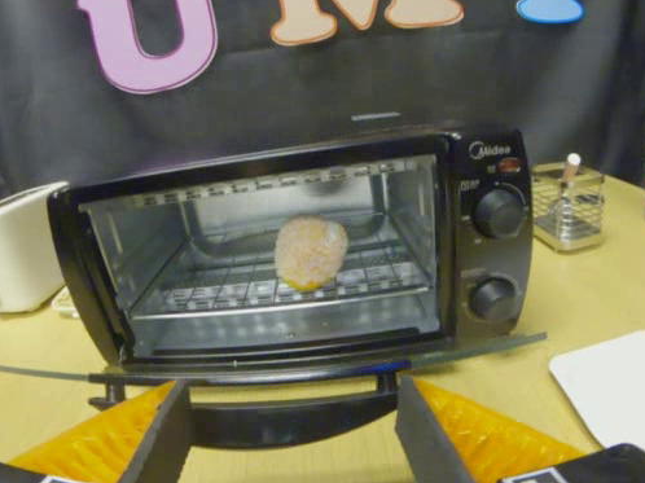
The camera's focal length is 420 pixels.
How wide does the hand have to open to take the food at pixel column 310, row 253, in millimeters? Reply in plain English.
The food at pixel column 310, row 253 measures 55 mm across.
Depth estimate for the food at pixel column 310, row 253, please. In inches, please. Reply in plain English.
The food at pixel column 310, row 253 appears at a camera distance of 12.6 in.
